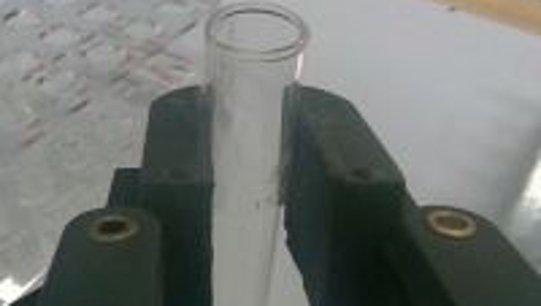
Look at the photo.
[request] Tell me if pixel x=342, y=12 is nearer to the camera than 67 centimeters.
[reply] Yes
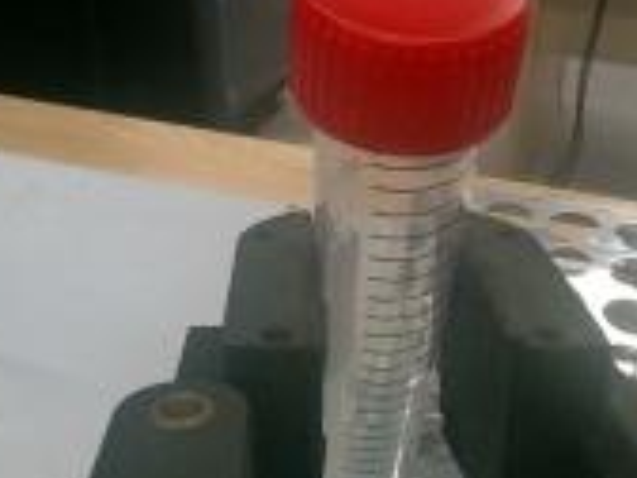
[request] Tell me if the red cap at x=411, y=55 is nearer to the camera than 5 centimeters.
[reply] No
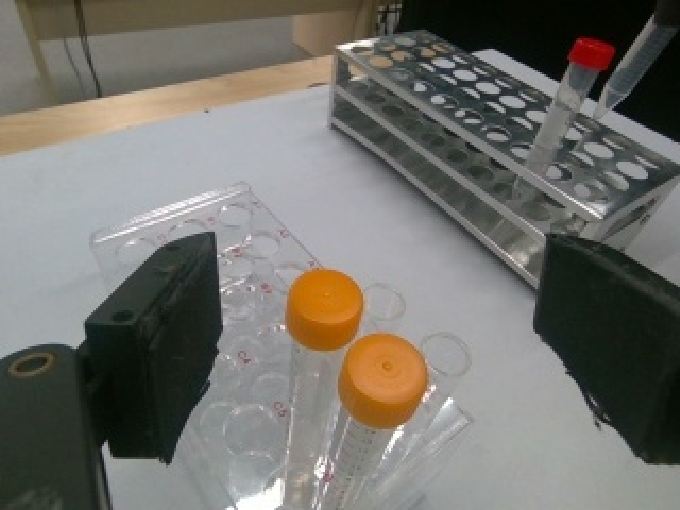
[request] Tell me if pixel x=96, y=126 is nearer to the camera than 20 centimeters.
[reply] No
